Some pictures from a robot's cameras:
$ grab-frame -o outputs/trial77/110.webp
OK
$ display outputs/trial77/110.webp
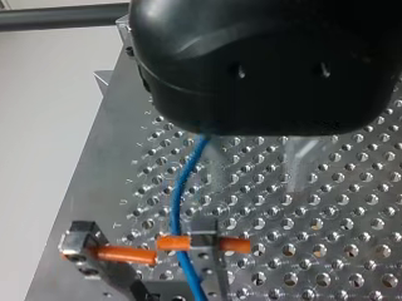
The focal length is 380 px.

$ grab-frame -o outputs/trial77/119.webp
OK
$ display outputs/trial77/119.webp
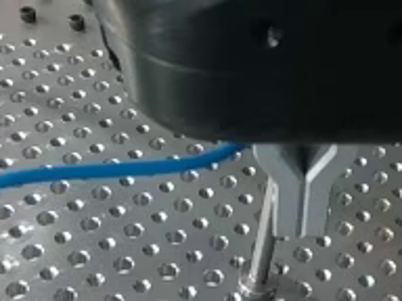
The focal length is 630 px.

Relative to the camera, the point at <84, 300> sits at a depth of 0.270 m.
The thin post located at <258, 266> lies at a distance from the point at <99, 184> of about 0.096 m.
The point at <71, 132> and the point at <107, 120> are 0.021 m apart.
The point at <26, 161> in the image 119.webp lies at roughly 0.325 m from the camera.
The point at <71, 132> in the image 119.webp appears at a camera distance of 0.343 m.
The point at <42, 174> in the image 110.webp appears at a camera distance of 1.297 m.
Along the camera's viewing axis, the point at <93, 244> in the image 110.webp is 0.084 m out.
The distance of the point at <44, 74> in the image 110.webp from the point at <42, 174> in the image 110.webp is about 0.554 m.
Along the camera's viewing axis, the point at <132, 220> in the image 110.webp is 0.285 m out.
